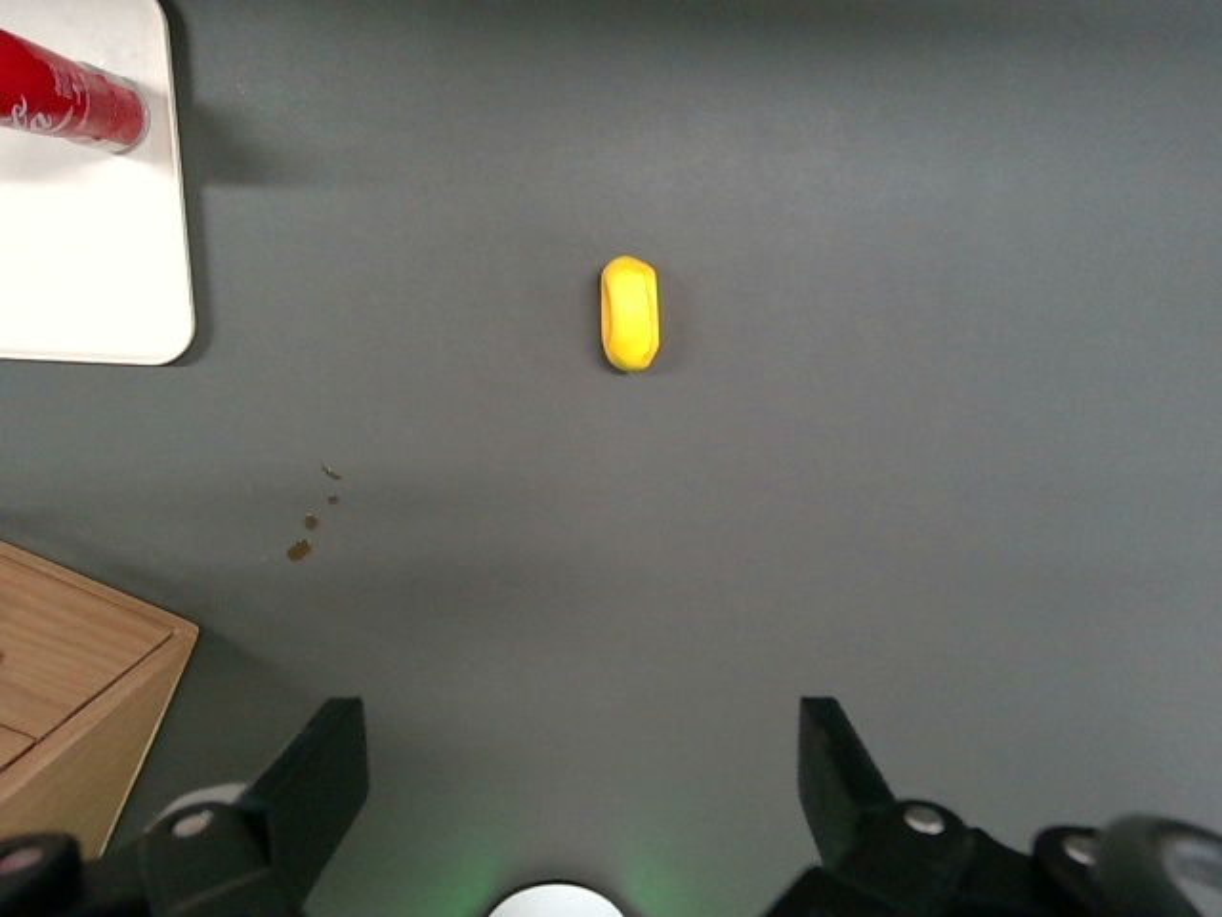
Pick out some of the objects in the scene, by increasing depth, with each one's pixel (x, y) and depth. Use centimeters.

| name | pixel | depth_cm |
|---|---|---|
| red soda can | [44, 92] | 42.9 |
| wooden box | [90, 671] | 51.3 |
| yellow oval object | [631, 329] | 52.8 |
| white tray | [94, 255] | 53.8 |

